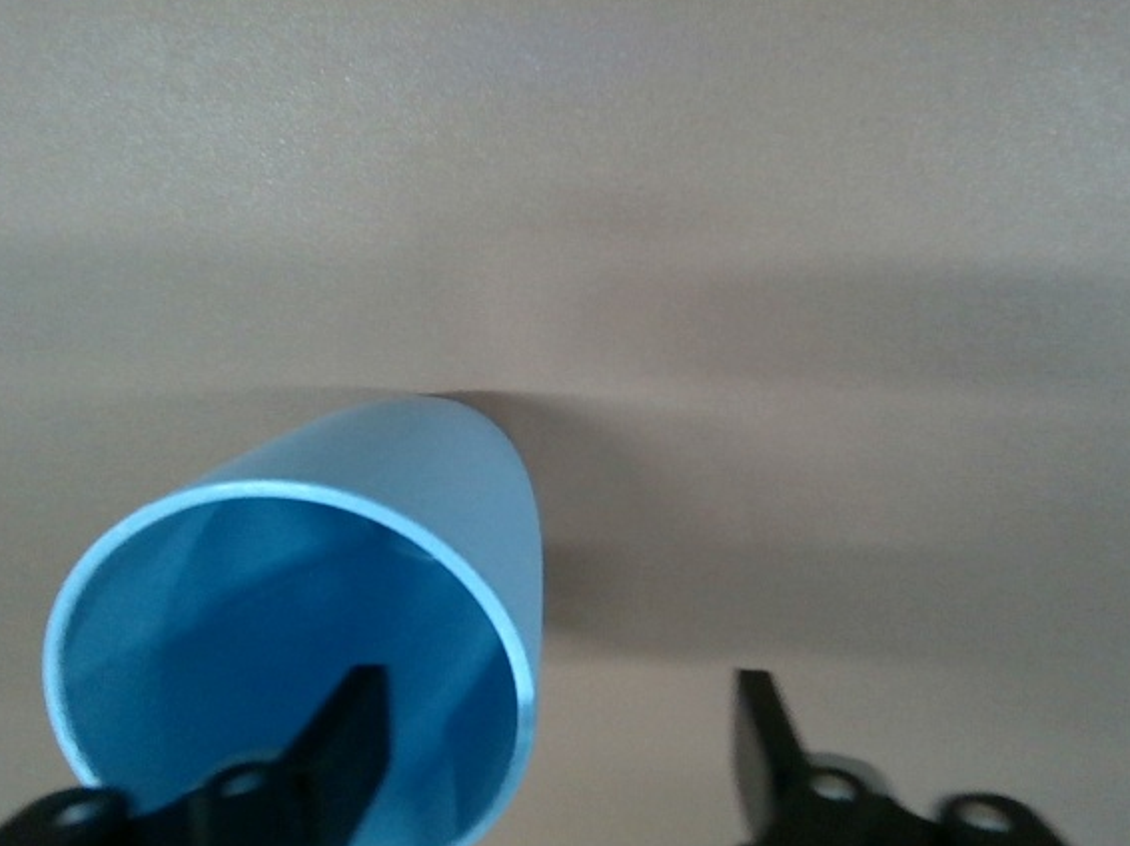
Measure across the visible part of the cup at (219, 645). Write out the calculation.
Physical span: about 7.5 cm
Endpoints: (44, 645), (540, 645)
Span in pixels = 540 - 44 = 496 px
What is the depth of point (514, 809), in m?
0.25
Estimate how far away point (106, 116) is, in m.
0.20
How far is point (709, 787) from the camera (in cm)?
24.9
